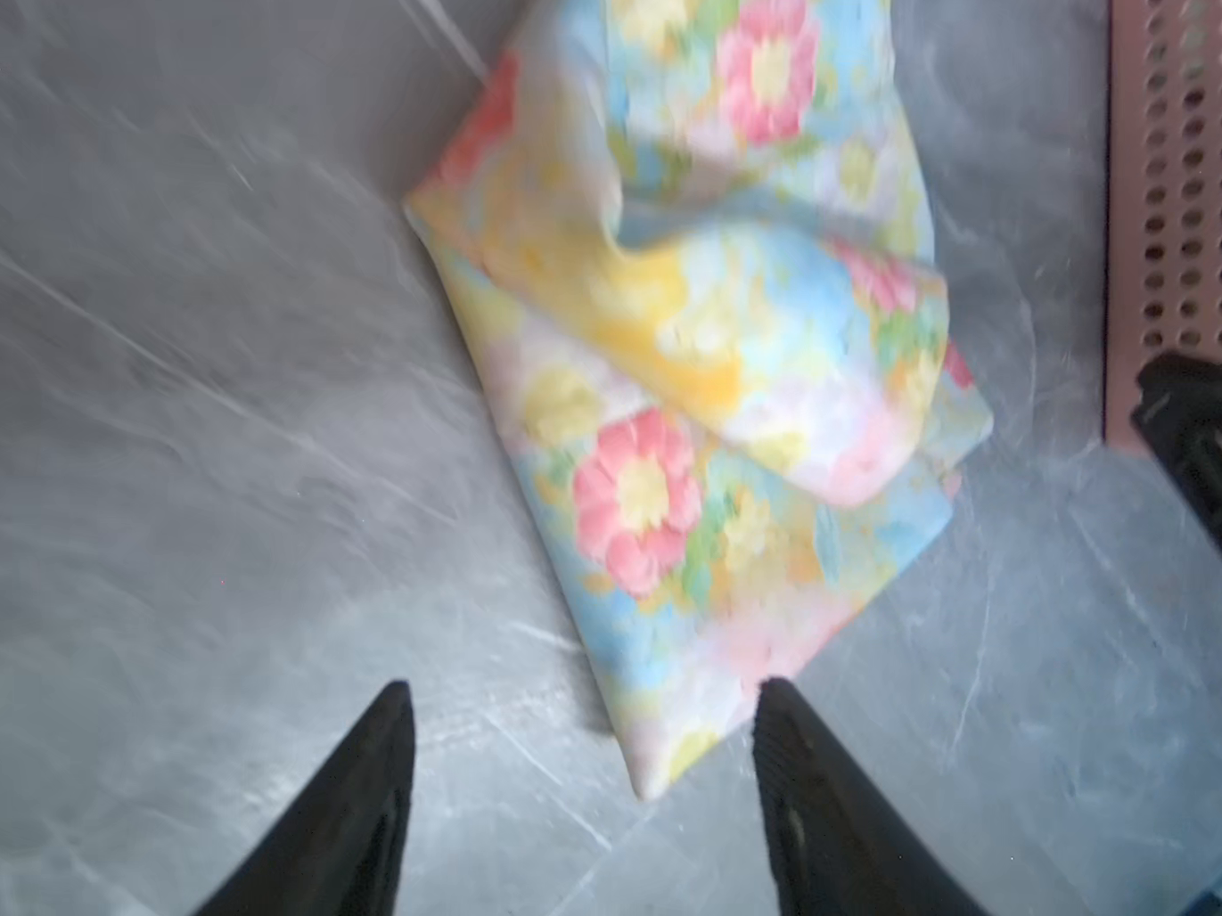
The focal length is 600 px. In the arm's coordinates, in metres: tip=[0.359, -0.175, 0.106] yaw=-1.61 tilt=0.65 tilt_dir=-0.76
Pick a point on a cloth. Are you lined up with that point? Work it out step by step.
Cloth: pixel (733, 403)
Going straight down, the gripper lands at: (439, 555)
Gap right in the image ≈ 0.066 m
Gap up in the image ≈ 0.044 m
Image right, in the arm's axes = (cos(yaw), sin(yaw)) = (cos(-1.61), sin(-1.61)) = (-0.039, -0.999)
Image up, in the arm's axes = (-sin(yaw), cos(yaw)) = (0.999, -0.039)
Move = gap right · image right + gap up · image up = 0.066 · (-0.039, -0.999) + 0.044 · (0.999, -0.039) = (0.041, -0.068) m
Target = tip + move = (0.359, -0.175) + (0.041, -0.068) = (0.400, -0.243) m
Distance to move = √(0.041² + (-0.068)²) = 0.079 m
Lined up (within 0.02 m)? 0.079 ≥ 0.02, so no
